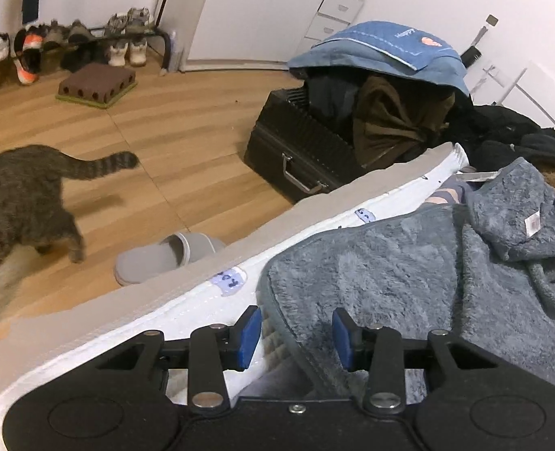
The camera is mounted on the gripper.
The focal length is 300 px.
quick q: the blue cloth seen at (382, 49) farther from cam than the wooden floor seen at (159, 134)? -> No.
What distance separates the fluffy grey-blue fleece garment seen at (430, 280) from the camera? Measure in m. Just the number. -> 0.231
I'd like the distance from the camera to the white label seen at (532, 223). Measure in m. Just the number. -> 0.266
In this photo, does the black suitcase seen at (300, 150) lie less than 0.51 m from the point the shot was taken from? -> No.
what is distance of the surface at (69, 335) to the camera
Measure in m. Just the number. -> 0.133
